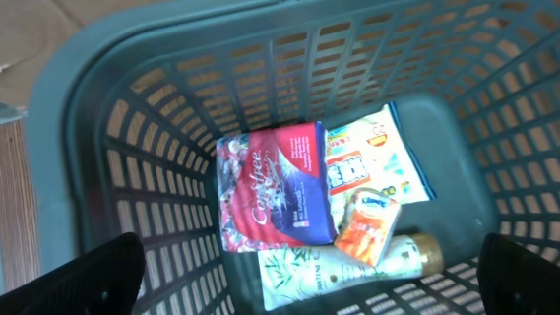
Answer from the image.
Width-wise, the packet near (275,207) comes in at 0.12m.
In this image, the depth of the packet near (275,207) is roughly 0.34m.
The basket near (475,40) lies at roughly 0.34m from the camera.
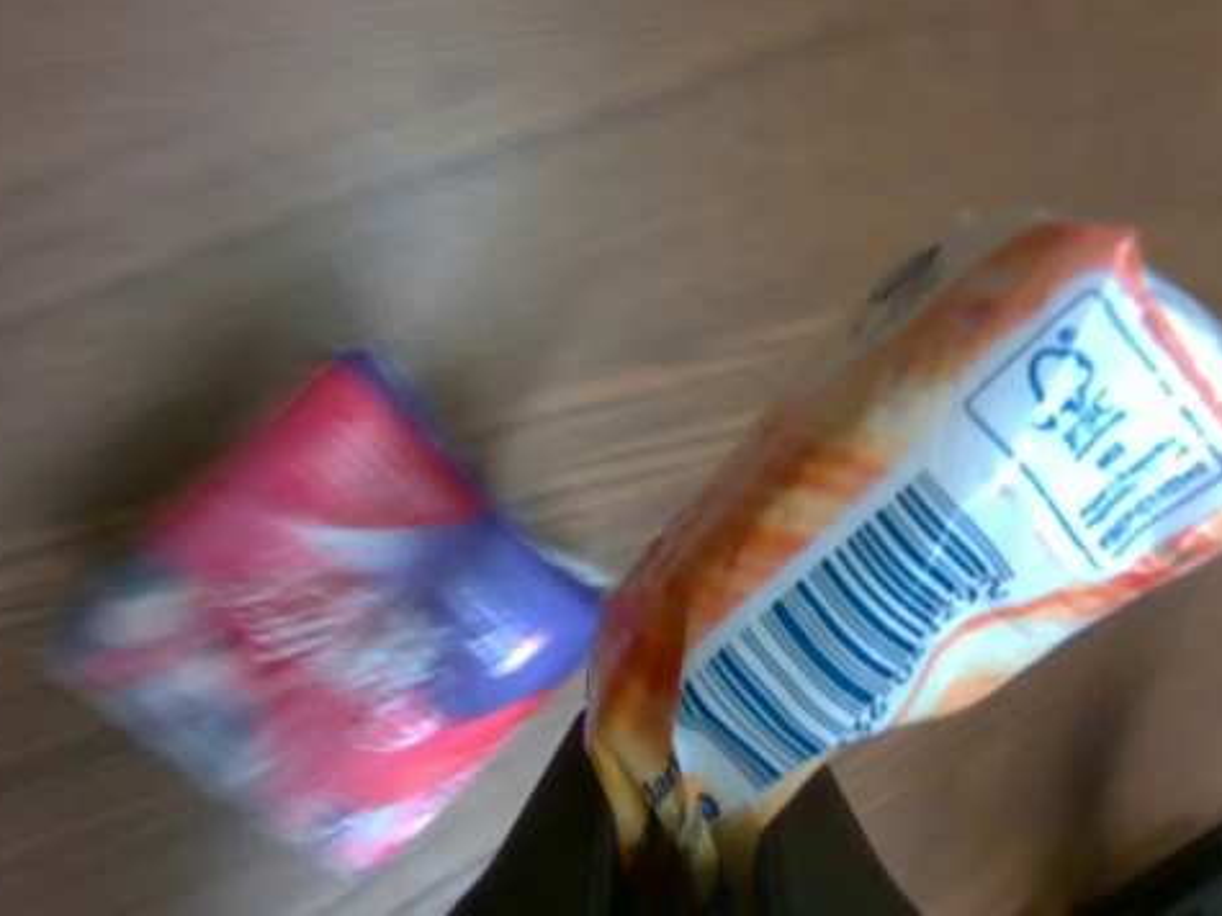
In this image, the depth of the packet near (333,631) is roughly 0.26m.
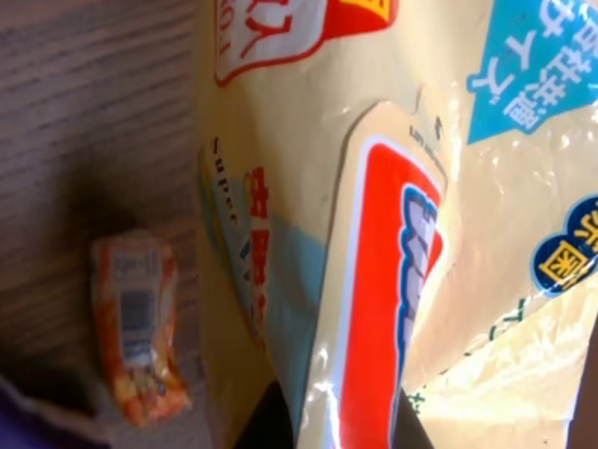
In this image, the depth of the packet near (132,263) is roughly 0.18m.
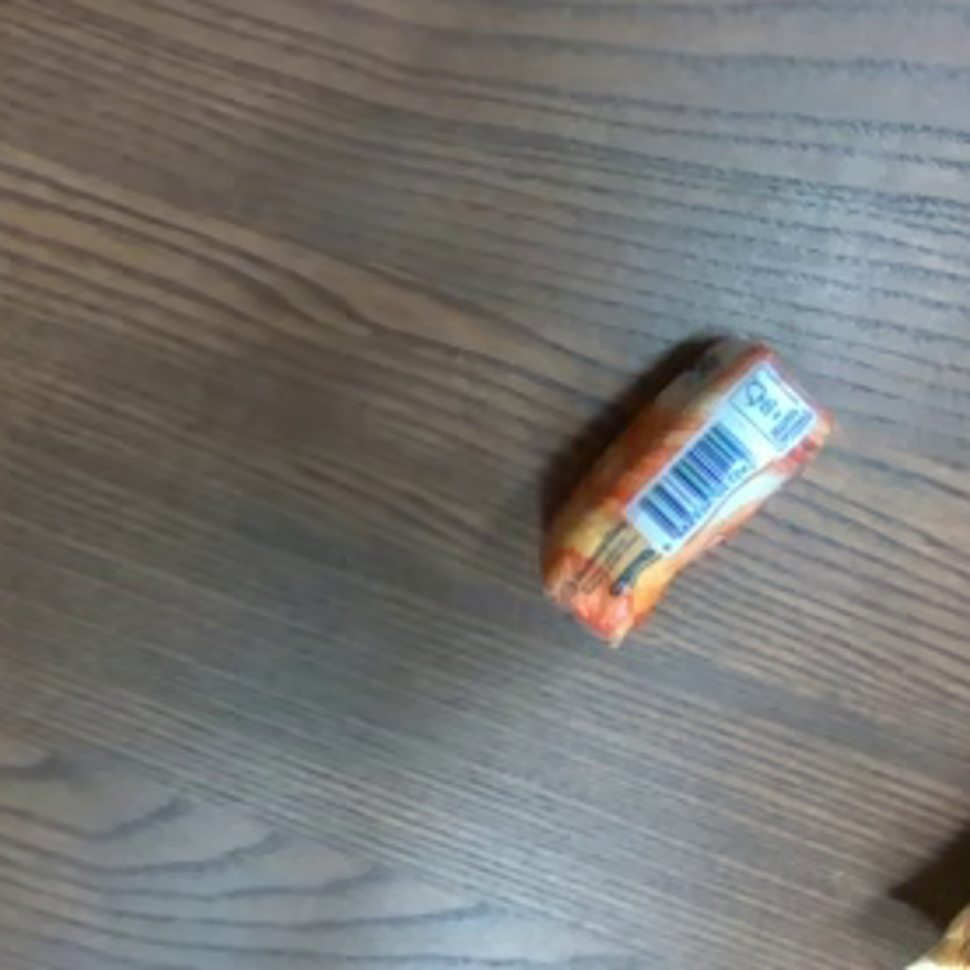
In this image, the depth of the packet near (726,435) is roughly 0.25m.
